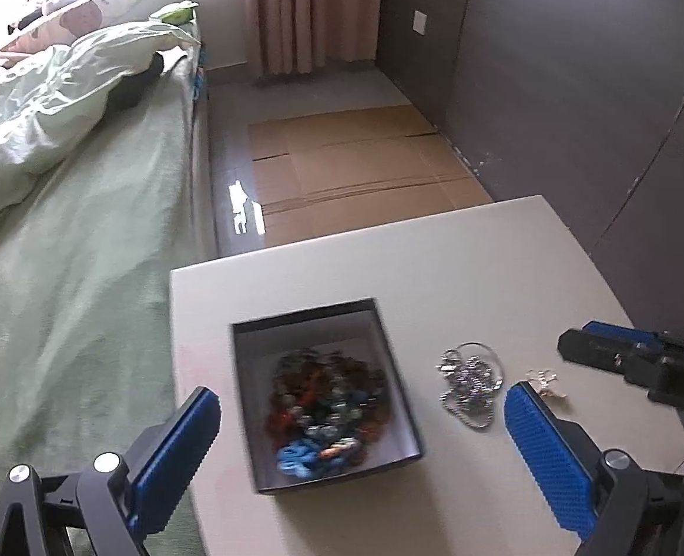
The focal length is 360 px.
(1) Work out how far the point at (187,238) is from the camera's viewpoint. Answer in cm.
Solution: 46.3
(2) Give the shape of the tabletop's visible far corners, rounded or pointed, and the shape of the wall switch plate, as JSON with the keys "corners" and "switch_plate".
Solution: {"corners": "pointed", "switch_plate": "rectangular"}
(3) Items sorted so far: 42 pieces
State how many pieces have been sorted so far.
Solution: So far, 42 pieces have been sorted.
(4) closest to cam between the point at (154,61) and the tabletop at (481,257)?
Solution: tabletop at (481,257)
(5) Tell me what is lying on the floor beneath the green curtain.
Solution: The curtain is pinkish-brown, not green; flattened cardboard lies near it.
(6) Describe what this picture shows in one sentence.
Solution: Gripper fingers with blue pads reach over a pale table holding an open box of colourful beaded items and some silvery jewellery, with a green-covered bed and flattened cardboard on the floor nearby.
